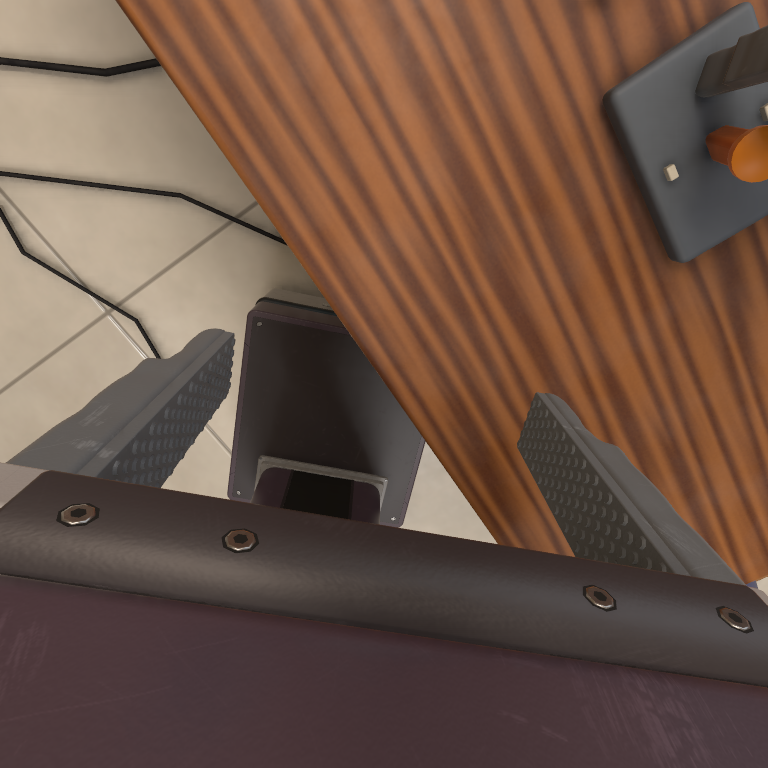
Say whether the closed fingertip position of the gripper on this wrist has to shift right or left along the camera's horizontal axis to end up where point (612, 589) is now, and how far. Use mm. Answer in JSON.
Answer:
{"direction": "right", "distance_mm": 34}

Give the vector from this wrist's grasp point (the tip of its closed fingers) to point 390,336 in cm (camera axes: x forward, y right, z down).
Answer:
(23.8, 0.6, -4.3)

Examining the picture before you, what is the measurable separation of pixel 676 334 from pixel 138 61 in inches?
43.30

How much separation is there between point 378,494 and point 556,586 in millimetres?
993

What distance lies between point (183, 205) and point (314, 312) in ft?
1.295

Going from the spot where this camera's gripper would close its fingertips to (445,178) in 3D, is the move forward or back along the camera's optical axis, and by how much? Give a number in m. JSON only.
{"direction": "forward", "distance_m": 0.193}

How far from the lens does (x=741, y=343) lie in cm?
43.0

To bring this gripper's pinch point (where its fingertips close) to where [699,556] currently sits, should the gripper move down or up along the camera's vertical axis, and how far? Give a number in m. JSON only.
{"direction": "down", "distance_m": 0.033}

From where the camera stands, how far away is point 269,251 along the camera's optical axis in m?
1.126

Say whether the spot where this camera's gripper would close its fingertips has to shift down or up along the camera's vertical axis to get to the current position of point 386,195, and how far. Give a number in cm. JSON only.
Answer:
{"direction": "up", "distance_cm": 14.7}

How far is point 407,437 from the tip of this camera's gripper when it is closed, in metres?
0.854

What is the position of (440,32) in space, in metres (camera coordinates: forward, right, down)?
(0.344, 0.039, -0.242)

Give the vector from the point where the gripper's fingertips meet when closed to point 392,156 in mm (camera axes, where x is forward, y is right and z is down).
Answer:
(187, 7, -173)

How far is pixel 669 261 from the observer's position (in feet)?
1.323

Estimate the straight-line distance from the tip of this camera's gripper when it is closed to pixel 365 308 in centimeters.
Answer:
23.9

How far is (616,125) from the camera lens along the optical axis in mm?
356

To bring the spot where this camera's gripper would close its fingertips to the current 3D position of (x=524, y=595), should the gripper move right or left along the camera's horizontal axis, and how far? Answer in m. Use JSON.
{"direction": "right", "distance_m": 0.020}

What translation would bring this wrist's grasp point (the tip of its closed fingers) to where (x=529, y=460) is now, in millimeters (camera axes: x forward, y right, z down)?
(-6, 53, 24)

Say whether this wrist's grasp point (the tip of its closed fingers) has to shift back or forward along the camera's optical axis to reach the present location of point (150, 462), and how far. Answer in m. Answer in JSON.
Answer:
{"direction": "back", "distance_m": 0.071}

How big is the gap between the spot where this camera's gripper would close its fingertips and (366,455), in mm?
874
